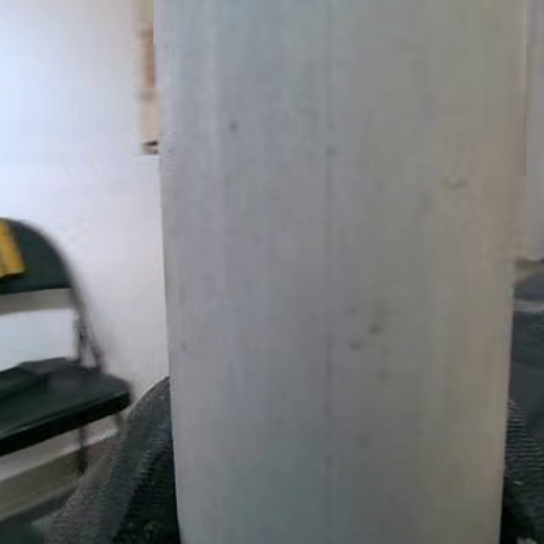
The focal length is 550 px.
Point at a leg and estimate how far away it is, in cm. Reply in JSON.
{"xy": [339, 329], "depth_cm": 5.4}
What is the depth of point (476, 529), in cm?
5.8
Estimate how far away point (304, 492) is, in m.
0.055
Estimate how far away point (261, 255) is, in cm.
5.5
